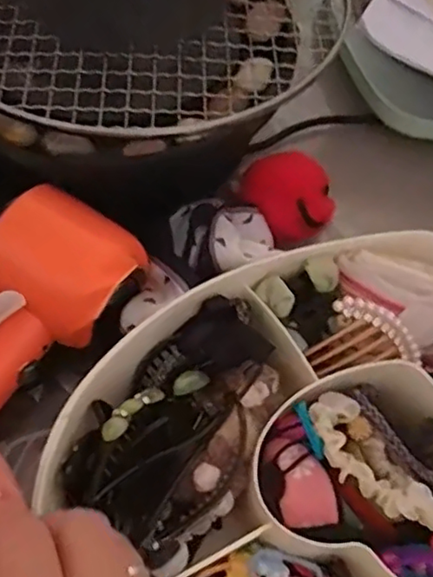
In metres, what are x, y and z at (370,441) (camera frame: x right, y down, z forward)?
(0.075, 0.075, 0.309)

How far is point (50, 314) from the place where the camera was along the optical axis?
32.1 centimetres

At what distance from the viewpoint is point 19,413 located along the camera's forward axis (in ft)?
1.16

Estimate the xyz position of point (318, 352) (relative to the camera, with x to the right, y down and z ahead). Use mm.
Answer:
(55, 35, 344)

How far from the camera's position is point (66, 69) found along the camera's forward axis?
348 mm

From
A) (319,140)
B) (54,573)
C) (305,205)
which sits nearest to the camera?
(54,573)

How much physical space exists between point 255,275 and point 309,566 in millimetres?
148

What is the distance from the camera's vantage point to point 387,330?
33.3 cm

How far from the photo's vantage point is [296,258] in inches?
13.45

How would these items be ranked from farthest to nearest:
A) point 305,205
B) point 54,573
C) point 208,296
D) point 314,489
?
1. point 305,205
2. point 208,296
3. point 314,489
4. point 54,573

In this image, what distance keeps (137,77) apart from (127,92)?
0.52 inches

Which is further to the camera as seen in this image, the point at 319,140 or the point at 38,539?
the point at 319,140

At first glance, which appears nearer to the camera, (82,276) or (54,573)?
(54,573)

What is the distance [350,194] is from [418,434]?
8.00 inches

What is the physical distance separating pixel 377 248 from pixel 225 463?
0.472ft

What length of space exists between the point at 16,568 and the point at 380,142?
40.4 cm

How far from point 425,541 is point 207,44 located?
297mm

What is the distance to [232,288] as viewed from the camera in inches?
13.13

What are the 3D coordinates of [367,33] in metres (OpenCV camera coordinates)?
(0.100, -0.170, 0.417)

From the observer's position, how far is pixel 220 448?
0.980ft

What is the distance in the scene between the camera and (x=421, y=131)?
18.58 inches

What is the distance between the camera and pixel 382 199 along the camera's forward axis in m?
0.47

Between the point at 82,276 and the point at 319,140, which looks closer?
the point at 82,276
